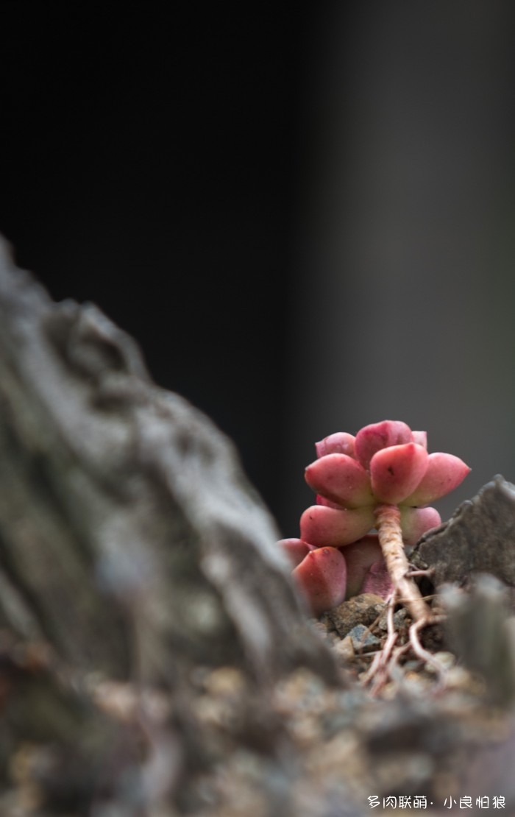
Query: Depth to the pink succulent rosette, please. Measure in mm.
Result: 219 mm.
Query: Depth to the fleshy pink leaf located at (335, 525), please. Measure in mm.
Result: 220 mm.
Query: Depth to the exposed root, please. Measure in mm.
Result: 206 mm.
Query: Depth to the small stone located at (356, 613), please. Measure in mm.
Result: 215 mm.
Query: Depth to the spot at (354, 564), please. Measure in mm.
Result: 224 mm.
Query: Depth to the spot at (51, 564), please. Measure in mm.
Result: 152 mm.
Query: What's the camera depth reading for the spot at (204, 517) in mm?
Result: 151 mm.
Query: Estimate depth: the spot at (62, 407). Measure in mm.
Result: 156 mm.
